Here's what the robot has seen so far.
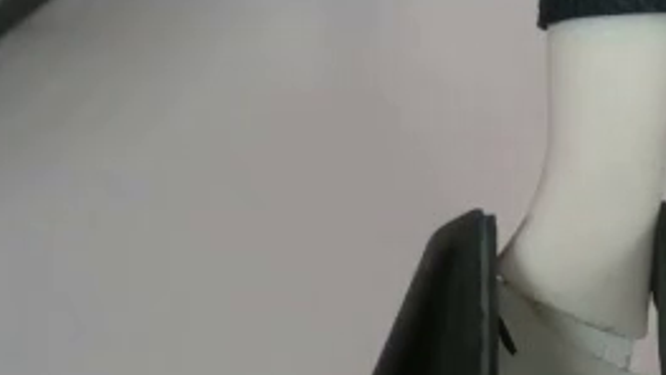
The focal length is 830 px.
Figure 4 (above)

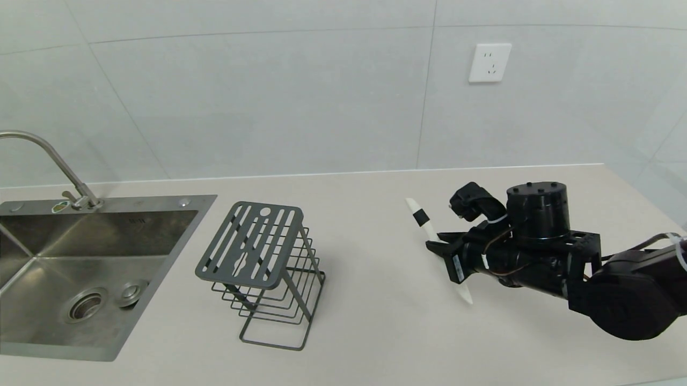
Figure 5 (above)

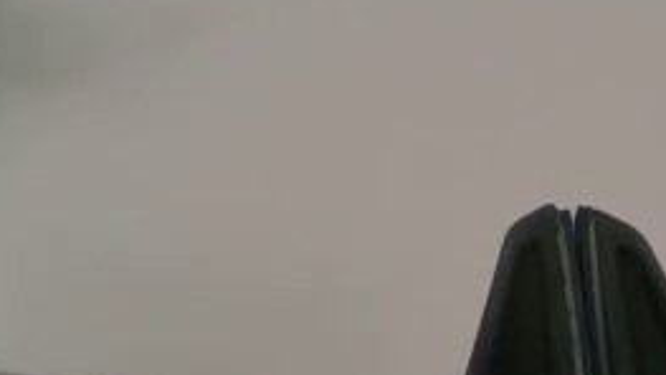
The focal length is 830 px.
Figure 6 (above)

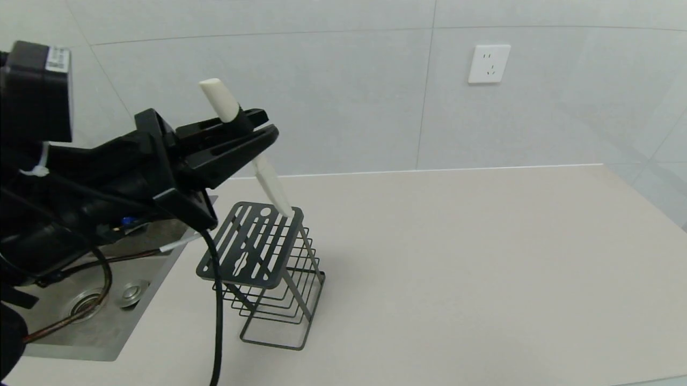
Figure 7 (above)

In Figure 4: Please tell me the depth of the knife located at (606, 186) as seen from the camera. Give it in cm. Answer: 10.9
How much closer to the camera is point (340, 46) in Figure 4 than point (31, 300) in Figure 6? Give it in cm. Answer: 9.6
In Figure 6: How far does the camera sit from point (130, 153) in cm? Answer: 48.5
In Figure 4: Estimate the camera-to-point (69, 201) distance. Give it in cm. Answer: 31.3
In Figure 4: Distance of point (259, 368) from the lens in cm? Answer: 27.7
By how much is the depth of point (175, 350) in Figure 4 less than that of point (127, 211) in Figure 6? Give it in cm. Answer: 16.8
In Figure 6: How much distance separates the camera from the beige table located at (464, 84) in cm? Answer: 50.1
